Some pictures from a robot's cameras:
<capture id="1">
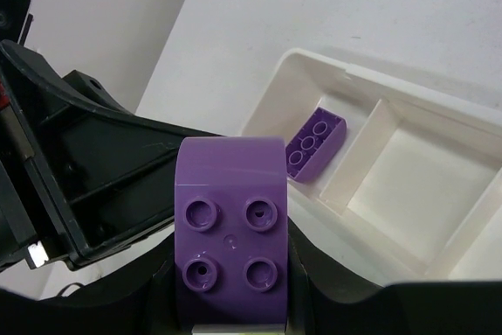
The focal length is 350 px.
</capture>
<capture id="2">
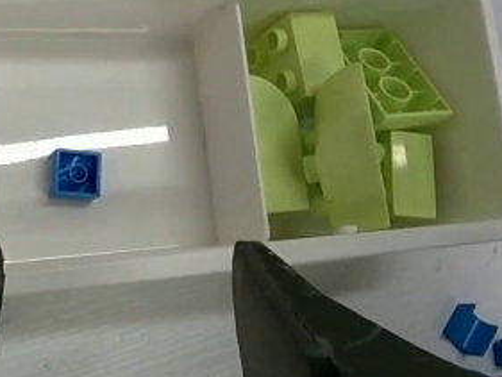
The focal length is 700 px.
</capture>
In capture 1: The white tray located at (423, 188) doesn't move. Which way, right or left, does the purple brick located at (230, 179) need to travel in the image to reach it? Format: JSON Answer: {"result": "right"}
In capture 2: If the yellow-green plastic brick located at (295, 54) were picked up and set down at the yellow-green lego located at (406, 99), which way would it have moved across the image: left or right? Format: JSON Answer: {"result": "right"}
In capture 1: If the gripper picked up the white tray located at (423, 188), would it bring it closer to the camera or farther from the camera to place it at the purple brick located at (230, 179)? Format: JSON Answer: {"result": "closer"}
